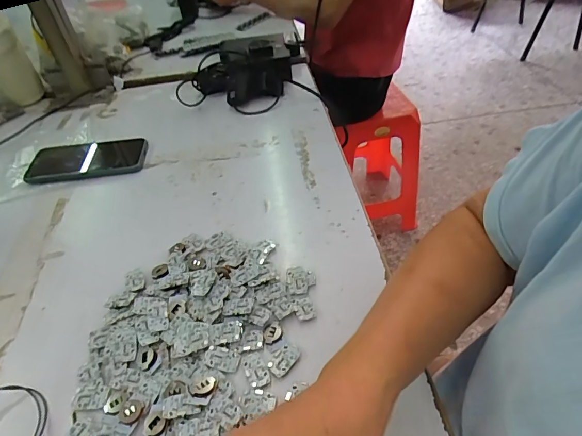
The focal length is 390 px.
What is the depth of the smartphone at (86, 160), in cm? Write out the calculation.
Edge pixels: (27, 168), (146, 155)
Actual size across the line of sight ≈ 17.0 cm
Size in the image = sqrt((146 - 27)^2 + (168 - 155)^2) = 120 px
Depth = focal length * actual size / size in the image = 390 * 17.0 / 120 = 55.2 cm
